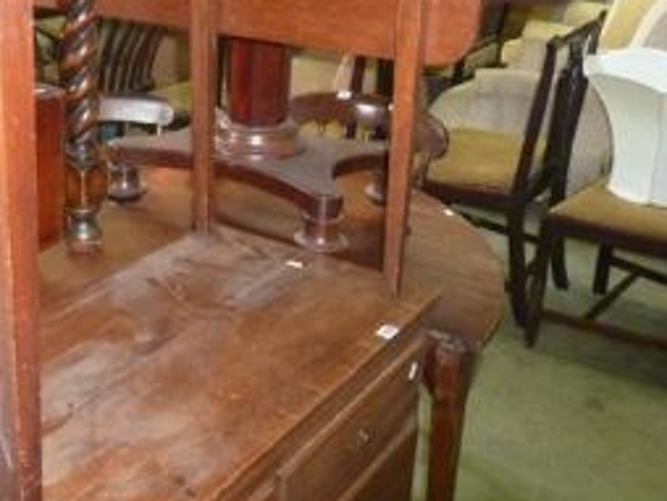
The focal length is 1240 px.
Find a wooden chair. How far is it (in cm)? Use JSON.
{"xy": [521, 158], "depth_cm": 360.9}
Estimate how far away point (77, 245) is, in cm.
205.9
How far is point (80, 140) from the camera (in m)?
2.049
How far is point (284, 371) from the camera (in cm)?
168.1
